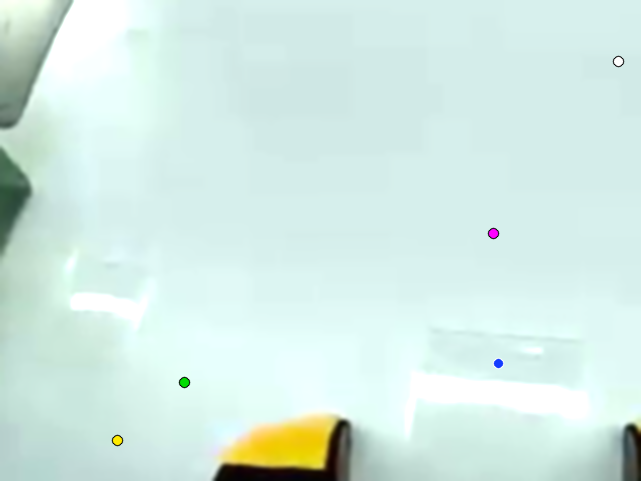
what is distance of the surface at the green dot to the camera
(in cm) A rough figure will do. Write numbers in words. fifteen centimetres
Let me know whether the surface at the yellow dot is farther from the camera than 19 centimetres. no
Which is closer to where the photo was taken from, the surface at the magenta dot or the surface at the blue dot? the surface at the blue dot
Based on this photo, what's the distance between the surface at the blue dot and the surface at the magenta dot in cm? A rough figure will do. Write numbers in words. four centimetres
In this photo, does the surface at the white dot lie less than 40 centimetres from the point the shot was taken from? yes
